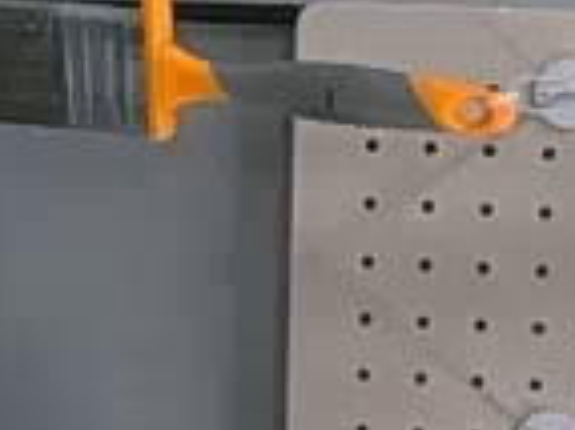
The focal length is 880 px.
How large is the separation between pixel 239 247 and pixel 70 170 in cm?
10.0

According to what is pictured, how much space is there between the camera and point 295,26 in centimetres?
45.8

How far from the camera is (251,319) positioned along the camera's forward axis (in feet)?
1.581

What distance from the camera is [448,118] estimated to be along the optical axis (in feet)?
1.073

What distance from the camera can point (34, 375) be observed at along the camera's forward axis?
0.517m

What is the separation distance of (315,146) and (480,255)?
0.098 m

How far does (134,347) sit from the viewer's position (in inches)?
19.71

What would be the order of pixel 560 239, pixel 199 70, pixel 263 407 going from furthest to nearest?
1. pixel 263 407
2. pixel 560 239
3. pixel 199 70

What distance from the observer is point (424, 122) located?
1.086 feet

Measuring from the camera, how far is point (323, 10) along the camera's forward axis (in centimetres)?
42.8

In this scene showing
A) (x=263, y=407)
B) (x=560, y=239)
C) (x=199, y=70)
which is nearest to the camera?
(x=199, y=70)

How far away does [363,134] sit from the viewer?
431 mm

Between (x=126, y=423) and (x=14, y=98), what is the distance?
211 mm

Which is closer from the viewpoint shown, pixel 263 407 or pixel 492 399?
pixel 492 399

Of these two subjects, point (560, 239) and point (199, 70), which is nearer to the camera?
point (199, 70)

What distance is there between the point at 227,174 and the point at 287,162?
0.033 meters

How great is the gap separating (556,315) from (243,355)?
0.563 feet

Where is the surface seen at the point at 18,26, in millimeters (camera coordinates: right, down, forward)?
(-101, -73, 365)

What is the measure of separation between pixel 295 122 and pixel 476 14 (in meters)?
0.111

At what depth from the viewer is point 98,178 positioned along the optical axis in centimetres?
49.5

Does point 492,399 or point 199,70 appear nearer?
point 199,70

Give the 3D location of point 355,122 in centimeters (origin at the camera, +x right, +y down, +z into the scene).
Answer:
(2.7, -3.6, 34.0)

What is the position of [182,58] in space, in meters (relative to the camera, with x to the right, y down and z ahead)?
(-0.039, -0.061, 0.354)
